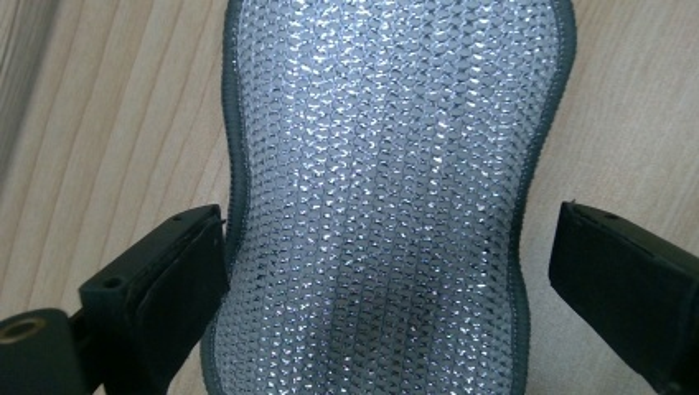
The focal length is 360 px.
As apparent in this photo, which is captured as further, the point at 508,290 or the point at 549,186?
the point at 549,186

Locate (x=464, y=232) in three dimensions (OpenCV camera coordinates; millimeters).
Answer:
(27, 8, 82)

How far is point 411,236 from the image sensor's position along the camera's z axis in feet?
0.270

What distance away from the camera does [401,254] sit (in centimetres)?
8.3

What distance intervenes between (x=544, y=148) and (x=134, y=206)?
13.3 centimetres

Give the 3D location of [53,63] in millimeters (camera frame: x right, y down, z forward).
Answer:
(-96, -43, 115)

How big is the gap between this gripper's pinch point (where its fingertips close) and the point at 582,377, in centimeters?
8.3

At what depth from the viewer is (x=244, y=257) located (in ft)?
0.285

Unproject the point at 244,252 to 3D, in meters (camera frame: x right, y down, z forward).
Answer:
(-0.025, 0.014, 0.087)

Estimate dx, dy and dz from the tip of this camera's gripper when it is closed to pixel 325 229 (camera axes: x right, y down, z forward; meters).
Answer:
(-0.016, 0.001, -0.031)

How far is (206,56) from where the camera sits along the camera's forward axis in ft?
0.369

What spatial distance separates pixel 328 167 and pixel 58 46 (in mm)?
105

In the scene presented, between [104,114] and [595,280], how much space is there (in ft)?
0.478

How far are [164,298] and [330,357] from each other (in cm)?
4.2

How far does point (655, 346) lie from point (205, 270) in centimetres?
8.9

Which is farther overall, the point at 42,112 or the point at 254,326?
the point at 42,112

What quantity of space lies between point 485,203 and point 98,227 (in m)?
0.121

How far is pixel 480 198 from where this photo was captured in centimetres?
8.1

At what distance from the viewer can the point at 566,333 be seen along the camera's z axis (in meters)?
0.114

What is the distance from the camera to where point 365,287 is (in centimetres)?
8.4

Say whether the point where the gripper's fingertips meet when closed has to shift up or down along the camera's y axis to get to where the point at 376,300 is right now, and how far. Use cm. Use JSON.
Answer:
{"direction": "down", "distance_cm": 1.8}

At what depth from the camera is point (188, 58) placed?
11.3 centimetres

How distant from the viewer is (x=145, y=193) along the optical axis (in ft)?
0.384

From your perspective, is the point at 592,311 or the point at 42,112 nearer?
the point at 592,311

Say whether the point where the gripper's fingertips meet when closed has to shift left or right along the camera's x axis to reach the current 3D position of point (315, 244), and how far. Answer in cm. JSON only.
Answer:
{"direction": "left", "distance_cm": 1.8}
